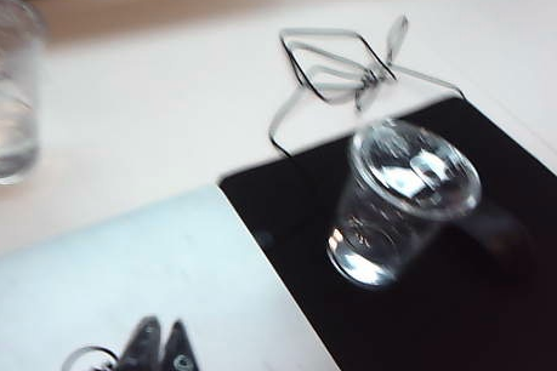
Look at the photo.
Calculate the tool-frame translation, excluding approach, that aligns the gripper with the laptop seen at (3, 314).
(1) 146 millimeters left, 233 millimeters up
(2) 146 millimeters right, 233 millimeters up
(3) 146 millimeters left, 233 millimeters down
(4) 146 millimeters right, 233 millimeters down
(3)
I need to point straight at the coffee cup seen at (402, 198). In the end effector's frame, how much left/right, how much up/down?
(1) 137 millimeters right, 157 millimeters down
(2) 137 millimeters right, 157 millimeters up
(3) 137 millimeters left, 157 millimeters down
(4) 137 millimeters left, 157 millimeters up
(1)
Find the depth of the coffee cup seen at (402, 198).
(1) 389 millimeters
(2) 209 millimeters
(1)
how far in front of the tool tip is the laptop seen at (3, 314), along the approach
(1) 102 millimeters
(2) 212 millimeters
(2)
